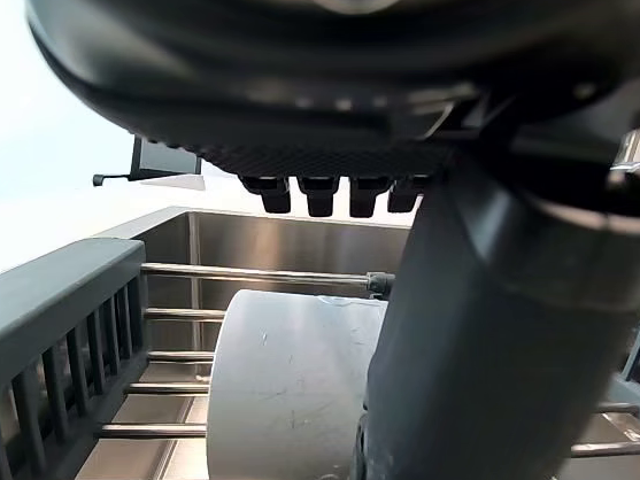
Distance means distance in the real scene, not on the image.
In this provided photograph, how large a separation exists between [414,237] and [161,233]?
26.9 centimetres

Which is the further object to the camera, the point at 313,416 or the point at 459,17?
the point at 313,416

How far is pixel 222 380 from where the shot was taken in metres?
0.11

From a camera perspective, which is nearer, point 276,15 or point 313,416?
point 276,15

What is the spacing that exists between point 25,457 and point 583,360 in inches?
6.95

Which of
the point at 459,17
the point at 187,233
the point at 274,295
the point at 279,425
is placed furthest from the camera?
the point at 187,233

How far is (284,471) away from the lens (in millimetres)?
108

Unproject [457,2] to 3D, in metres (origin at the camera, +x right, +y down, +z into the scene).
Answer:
(0.015, -0.026, 0.040)

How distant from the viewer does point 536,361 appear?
0.162ft

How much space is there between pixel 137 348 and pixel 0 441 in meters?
0.10

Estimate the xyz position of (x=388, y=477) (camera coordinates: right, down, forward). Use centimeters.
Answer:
(1.5, 5.1, 6.9)

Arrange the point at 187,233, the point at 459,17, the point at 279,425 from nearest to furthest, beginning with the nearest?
the point at 459,17 → the point at 279,425 → the point at 187,233

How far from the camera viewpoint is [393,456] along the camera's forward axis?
6.7cm

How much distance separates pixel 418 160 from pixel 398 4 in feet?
0.09

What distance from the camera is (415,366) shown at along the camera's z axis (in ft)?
0.20

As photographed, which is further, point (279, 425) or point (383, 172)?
point (279, 425)

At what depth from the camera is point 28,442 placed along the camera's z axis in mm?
120

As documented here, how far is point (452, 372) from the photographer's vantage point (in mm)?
56

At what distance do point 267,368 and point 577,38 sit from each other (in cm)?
11.2

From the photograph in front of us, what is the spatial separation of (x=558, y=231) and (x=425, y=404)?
0.04 m

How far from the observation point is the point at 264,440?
10.7 centimetres

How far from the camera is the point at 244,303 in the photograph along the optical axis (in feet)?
0.46

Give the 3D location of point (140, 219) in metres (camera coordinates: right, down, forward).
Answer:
(-0.153, -0.017, 0.298)
